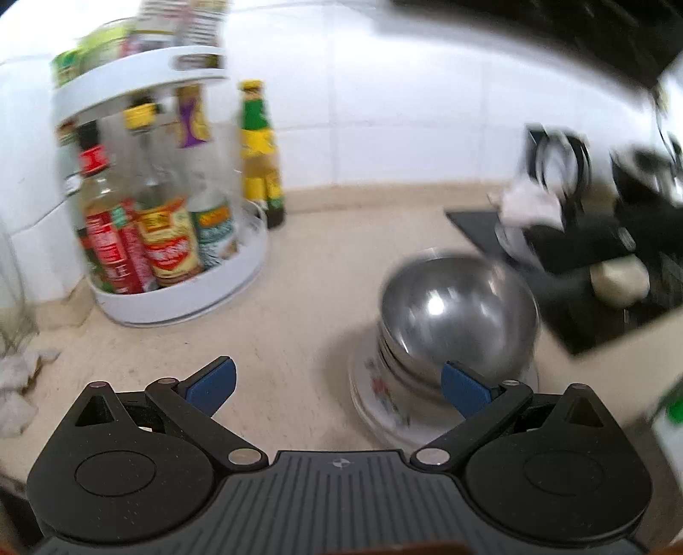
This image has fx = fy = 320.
Of pixel [250, 348] and pixel [540, 88], which has the smaller depth?
pixel [250, 348]
Which one's further back, pixel [240, 153] or pixel [390, 214]?
pixel [390, 214]
Can you tell how far pixel [423, 45] is from the camera in mm?
459 mm
What's the as-the-crow-flies distance from pixel [540, 88] to pixel [423, 45] in mm?
305 mm
Find the distance between pixel [497, 117] and the camera. Give it in mm.
557 mm
I'd like the distance from the camera to pixel [327, 246]. Give it in mm.
523 mm
